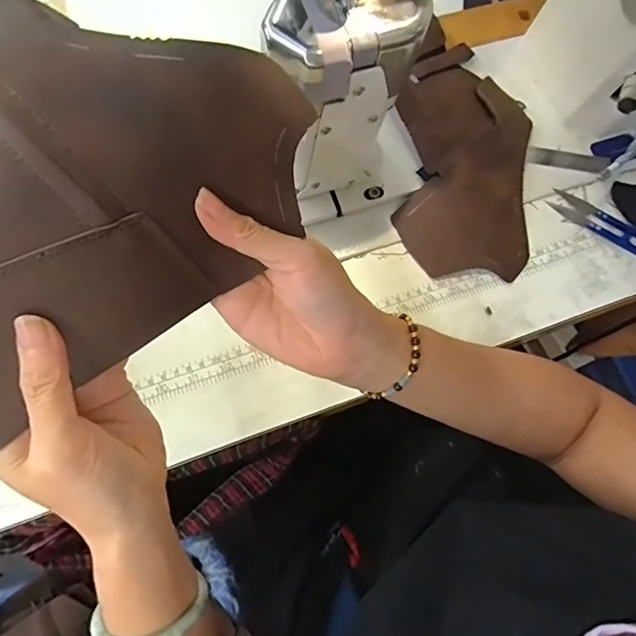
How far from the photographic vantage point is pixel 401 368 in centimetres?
28.0

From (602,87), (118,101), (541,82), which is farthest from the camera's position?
(541,82)

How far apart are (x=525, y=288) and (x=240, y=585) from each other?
38.6 centimetres

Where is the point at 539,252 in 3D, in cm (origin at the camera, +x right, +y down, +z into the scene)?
(20.0, -6.1, 41.9)

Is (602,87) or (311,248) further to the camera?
(602,87)

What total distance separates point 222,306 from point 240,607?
0.351 meters

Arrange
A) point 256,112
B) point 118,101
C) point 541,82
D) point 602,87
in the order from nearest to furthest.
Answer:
1. point 118,101
2. point 256,112
3. point 602,87
4. point 541,82

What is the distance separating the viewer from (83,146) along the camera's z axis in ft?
0.646

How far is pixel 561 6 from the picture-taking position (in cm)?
40.8

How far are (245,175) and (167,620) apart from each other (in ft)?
0.768

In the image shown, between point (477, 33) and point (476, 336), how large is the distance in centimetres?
32.6

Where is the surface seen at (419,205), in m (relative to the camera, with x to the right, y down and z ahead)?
(0.091, -0.102, 0.414)

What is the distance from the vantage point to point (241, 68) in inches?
8.57

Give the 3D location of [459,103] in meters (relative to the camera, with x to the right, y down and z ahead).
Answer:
(0.135, -0.206, 0.432)

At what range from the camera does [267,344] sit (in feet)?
0.835

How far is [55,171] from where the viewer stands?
0.640ft

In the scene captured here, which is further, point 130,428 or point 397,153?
point 397,153

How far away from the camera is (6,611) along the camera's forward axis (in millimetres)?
463

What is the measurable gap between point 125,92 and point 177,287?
0.304ft

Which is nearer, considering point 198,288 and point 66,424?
point 66,424

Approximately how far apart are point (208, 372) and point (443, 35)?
40.4 centimetres

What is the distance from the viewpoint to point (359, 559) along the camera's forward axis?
1.386ft

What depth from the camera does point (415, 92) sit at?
423mm
